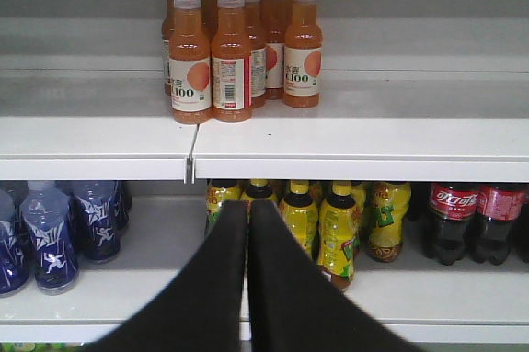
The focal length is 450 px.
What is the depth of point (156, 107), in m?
0.796
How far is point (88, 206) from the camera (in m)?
0.816
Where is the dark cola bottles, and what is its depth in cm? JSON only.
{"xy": [492, 231], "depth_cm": 83.3}
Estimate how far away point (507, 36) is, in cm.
90.8
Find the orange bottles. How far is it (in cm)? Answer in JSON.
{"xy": [232, 51], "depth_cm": 69.2}
